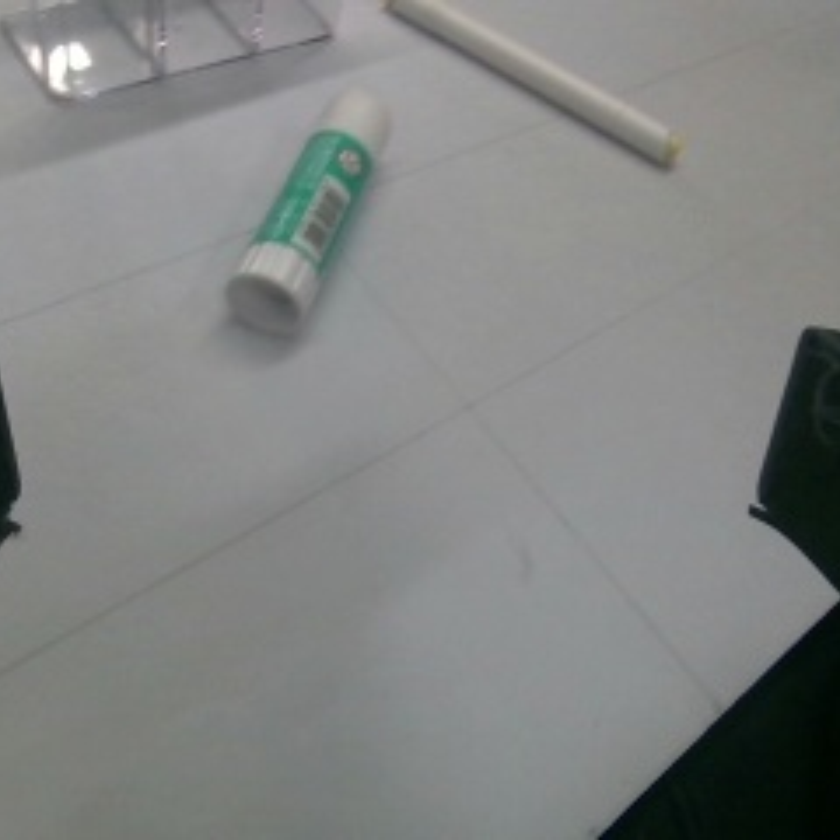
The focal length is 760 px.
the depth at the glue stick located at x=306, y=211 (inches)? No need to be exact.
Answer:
9
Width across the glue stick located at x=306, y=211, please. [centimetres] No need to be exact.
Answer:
2
